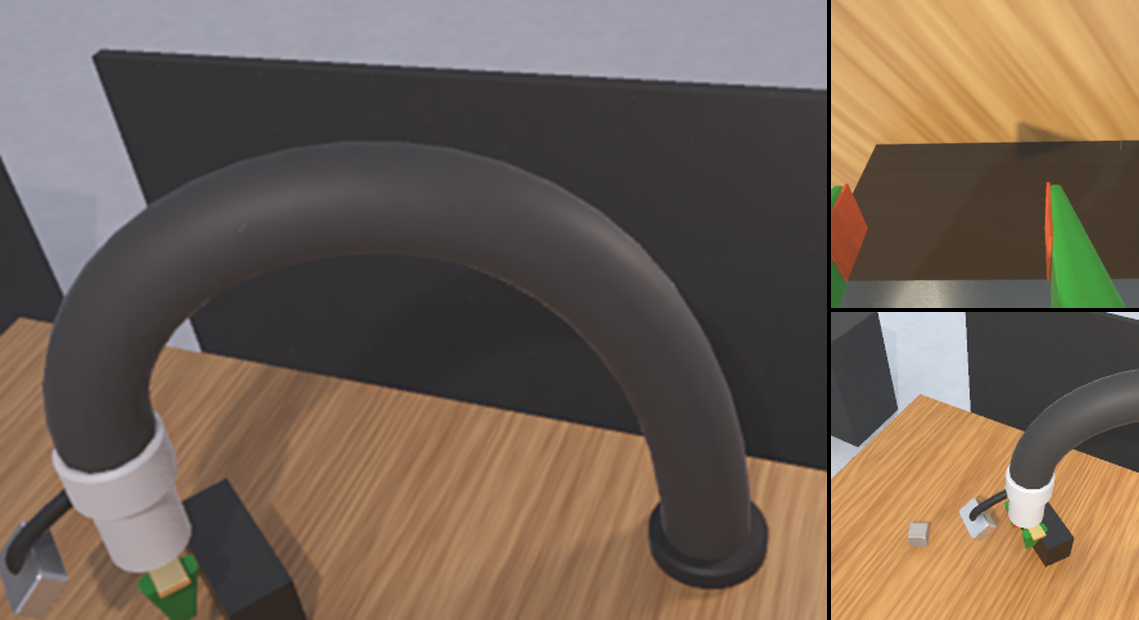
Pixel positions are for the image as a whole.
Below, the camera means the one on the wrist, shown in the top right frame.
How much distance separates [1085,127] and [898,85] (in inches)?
2.80

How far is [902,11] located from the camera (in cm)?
12.6

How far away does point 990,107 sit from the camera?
146mm

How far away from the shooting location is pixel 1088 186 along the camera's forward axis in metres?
0.133

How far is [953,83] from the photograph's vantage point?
0.463 feet

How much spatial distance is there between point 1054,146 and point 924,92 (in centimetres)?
5.3

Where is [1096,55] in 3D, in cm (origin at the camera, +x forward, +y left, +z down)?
(12.9, -3.8, -3.3)

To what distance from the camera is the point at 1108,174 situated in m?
0.136

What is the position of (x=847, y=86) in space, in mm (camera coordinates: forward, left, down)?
(146, 49, -24)

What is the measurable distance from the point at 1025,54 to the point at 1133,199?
2.39 inches

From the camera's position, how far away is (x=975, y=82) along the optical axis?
0.460 feet

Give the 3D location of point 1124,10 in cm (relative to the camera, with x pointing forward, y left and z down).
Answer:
(11.9, -4.3, -4.5)

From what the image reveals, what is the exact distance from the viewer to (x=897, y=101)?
148 millimetres

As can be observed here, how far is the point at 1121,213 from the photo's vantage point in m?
0.122

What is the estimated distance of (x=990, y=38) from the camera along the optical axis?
0.129 m
